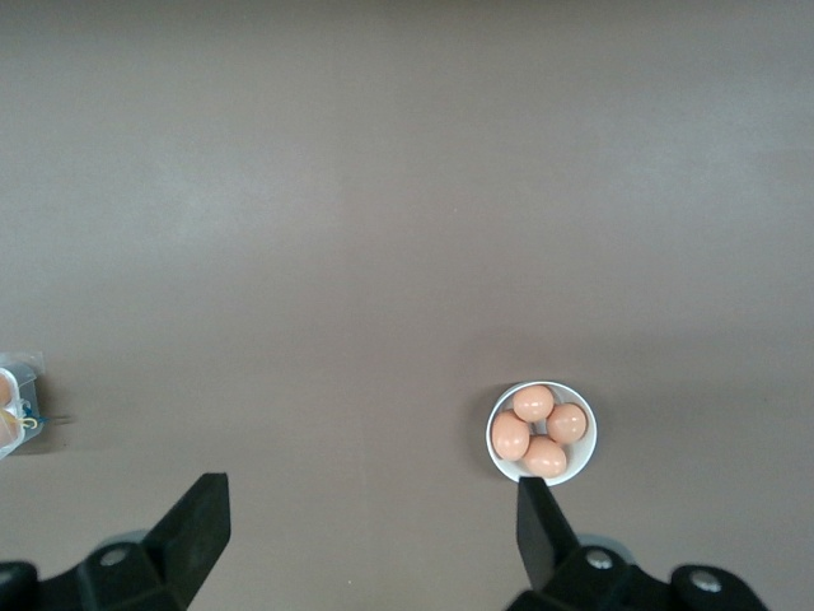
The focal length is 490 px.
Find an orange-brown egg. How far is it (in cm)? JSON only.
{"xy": [510, 432], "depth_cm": 52.9}
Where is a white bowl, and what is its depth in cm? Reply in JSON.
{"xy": [578, 452], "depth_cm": 53.5}
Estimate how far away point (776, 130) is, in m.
0.523
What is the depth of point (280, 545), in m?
0.604
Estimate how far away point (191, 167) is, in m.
0.548
